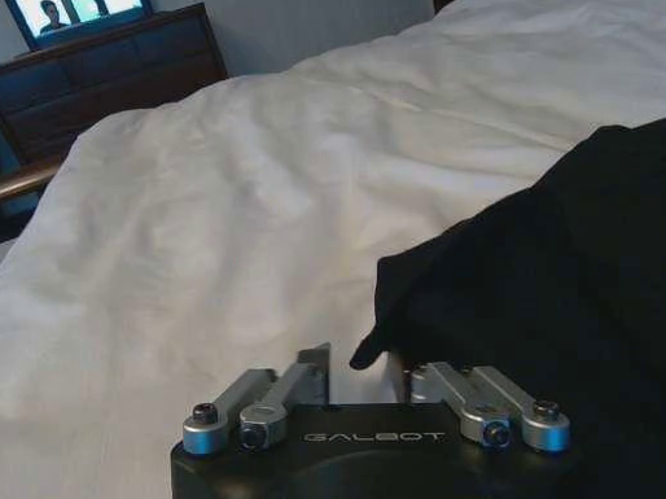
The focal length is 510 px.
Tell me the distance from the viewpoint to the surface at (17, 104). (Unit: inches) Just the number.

95.7

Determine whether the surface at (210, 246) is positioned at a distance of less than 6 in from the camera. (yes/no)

No

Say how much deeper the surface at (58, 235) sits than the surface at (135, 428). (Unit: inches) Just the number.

10.1

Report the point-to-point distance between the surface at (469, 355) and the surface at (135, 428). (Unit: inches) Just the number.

5.9

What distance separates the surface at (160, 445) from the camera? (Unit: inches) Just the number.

8.4

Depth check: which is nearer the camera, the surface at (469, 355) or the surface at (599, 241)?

surface at (469, 355)

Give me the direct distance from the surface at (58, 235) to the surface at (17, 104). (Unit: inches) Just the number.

95.2

